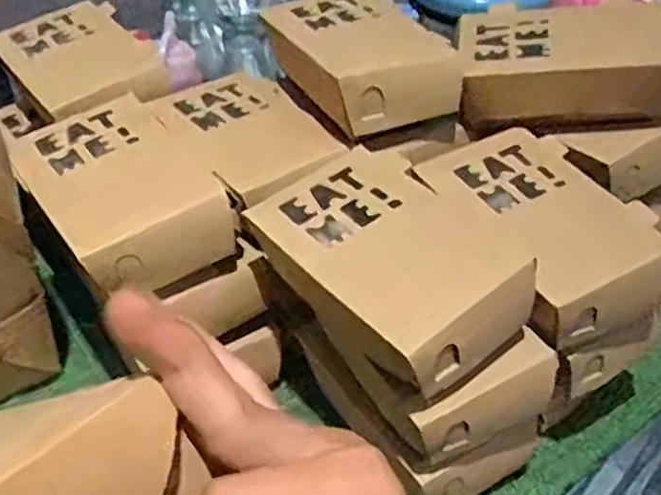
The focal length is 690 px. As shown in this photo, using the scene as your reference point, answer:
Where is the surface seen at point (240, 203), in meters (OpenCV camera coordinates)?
(-0.055, -0.027, 0.427)

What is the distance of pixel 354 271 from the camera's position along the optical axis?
366 mm

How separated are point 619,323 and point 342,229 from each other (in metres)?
0.18

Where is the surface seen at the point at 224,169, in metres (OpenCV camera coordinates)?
(-0.067, -0.049, 0.444)

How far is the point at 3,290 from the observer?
0.44 m

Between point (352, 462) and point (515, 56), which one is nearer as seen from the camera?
point (352, 462)

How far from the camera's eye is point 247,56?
24.94 inches

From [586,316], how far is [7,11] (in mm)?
1728

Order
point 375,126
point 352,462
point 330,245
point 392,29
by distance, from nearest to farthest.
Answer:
point 352,462 → point 330,245 → point 375,126 → point 392,29

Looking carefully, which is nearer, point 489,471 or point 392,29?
point 489,471

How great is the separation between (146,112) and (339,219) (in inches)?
7.13

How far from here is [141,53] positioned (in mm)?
550

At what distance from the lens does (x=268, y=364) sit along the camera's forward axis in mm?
482

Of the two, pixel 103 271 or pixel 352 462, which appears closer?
pixel 352 462

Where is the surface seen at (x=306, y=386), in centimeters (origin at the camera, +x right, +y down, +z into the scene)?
(-1.7, 9.8, 49.2)

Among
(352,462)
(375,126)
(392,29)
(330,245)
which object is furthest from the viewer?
(392,29)

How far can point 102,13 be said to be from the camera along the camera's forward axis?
58.8 cm

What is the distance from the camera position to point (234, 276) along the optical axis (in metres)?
0.44

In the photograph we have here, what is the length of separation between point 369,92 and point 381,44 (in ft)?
0.18

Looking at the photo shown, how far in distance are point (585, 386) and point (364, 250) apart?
0.577 feet

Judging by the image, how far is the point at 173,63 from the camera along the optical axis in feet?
1.89

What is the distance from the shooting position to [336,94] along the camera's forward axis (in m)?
0.45

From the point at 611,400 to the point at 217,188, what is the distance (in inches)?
12.63
